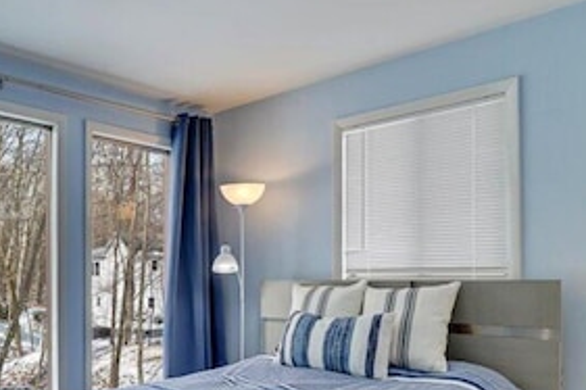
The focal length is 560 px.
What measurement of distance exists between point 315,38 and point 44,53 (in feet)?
4.97

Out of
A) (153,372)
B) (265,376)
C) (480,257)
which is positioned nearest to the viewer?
(265,376)

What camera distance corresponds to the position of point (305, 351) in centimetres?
288

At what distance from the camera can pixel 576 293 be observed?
2.94 metres

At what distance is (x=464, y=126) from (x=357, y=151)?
0.64 meters

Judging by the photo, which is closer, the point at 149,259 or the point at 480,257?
the point at 480,257

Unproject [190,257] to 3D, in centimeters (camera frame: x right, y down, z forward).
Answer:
(-74, 44, 394)

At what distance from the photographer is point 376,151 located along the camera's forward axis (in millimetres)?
3690

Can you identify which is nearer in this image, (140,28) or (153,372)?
(140,28)

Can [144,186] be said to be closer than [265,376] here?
No

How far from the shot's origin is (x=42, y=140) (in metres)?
3.36

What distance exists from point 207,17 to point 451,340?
205 cm

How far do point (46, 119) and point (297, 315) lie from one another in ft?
6.23

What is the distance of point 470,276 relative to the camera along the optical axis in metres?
3.24

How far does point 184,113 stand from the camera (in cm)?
414

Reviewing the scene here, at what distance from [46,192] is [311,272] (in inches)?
70.2

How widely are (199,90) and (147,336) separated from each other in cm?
176

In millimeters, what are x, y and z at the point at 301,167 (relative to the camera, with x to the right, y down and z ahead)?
(24, -164, 3953)

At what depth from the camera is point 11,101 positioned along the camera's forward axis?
3144 millimetres

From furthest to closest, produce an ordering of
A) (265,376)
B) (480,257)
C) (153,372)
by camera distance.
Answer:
(153,372) → (480,257) → (265,376)

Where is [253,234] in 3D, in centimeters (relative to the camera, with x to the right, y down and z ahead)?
(-31, 30, 415)

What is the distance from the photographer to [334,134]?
3832 millimetres

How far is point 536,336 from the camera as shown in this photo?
112 inches
